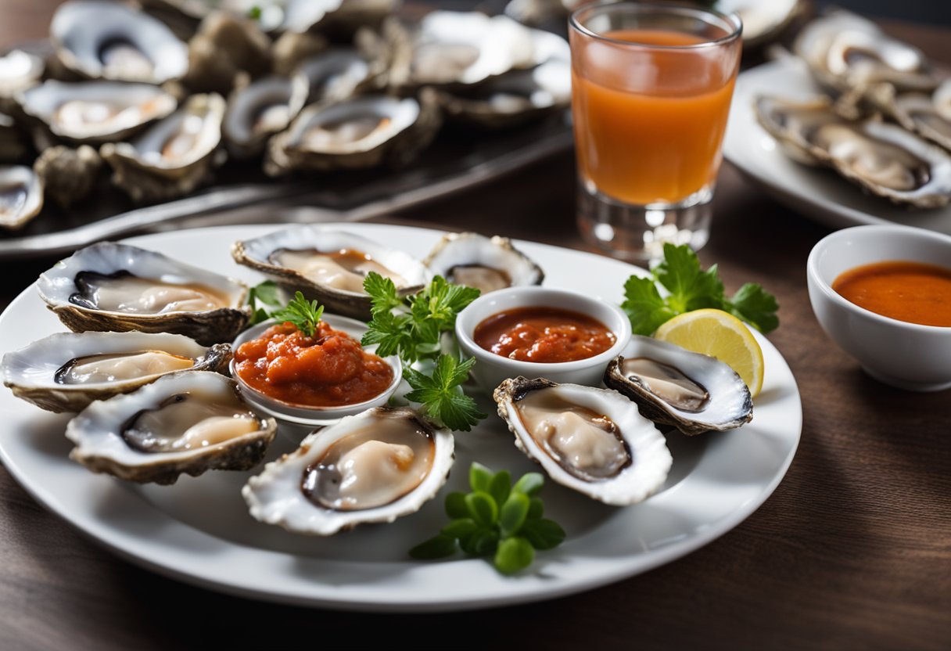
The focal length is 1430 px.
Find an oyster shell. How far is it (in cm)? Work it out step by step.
Position in the image: (141, 295)
Opposite edges: (39, 278), (248, 311)
Size in the image = sqrt((248 - 39)**2 + (311 - 278)**2) = 212 px
Real size ~ 8.5 cm
Depth = focal length * real size / size in the image = 1430 * 8.5 / 212 = 57.3 cm
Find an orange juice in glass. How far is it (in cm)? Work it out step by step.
Position in the image: (648, 121)
Opposite edges: (637, 258), (658, 5)
Size in the image = sqrt((658 - 637)**2 + (258 - 5)**2) = 254 px
Real size ~ 12.2 cm
Depth = focal length * real size / size in the image = 1430 * 12.2 / 254 = 68.7 cm
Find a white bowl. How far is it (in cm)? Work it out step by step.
Position in the image: (532, 370)
Opposite edges: (456, 336), (629, 334)
Size in the image = sqrt((629 - 456)**2 + (336 - 334)**2) = 173 px
Real size ~ 6.8 cm
Depth = focal length * real size / size in the image = 1430 * 6.8 / 173 = 56.2 cm
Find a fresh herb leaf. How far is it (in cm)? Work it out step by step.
Position in the image: (691, 293)
Opposite edges: (625, 287), (777, 304)
Size in the image = sqrt((777 - 625)**2 + (304 - 287)**2) = 153 px
Real size ~ 6.4 cm
Depth = focal length * real size / size in the image = 1430 * 6.4 / 153 = 59.8 cm
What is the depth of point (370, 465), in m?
0.499
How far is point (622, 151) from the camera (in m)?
0.689
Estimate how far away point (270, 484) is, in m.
0.485
